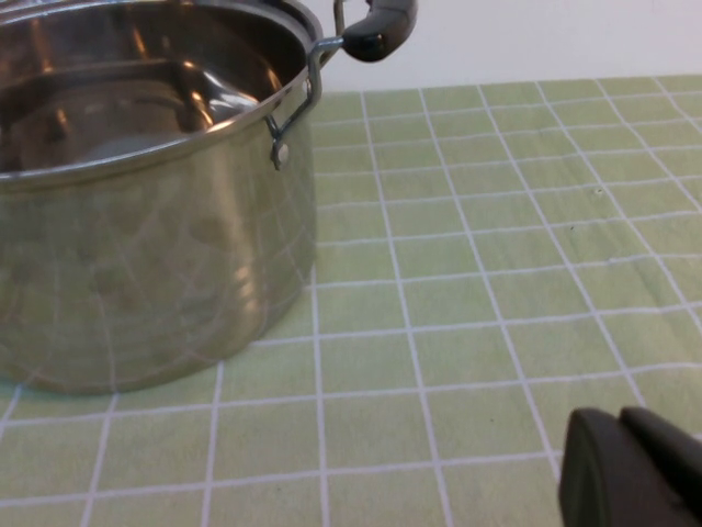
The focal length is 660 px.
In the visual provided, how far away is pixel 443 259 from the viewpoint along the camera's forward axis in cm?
40.1

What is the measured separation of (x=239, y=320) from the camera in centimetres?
33.3

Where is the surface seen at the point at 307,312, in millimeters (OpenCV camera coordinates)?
(-23, 19, 368)

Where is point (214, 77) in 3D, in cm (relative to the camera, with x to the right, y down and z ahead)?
(-8.3, -12.4, 41.3)

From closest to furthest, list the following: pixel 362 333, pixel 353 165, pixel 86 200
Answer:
pixel 86 200 → pixel 362 333 → pixel 353 165

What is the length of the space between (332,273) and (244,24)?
150mm

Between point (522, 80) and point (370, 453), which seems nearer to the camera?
point (370, 453)

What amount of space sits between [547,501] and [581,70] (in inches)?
16.56

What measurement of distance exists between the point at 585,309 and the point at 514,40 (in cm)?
28.4

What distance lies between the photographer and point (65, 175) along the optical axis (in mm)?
243

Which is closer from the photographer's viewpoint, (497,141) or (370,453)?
(370,453)

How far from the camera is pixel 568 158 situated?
0.485 metres

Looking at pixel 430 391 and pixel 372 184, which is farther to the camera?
pixel 372 184

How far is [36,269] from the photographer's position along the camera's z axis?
27.2cm

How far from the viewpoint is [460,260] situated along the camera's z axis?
1.313ft

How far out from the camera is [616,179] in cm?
46.6

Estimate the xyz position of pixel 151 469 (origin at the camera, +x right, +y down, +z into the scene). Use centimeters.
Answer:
(-8.6, 8.4, 29.5)

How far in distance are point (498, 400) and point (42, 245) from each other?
0.214 meters

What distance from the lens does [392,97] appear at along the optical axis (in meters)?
0.558

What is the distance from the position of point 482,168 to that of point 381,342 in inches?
7.32

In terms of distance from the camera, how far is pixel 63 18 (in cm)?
39.3

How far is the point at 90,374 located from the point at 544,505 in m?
0.213

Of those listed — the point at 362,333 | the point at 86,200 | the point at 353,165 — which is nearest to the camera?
the point at 86,200
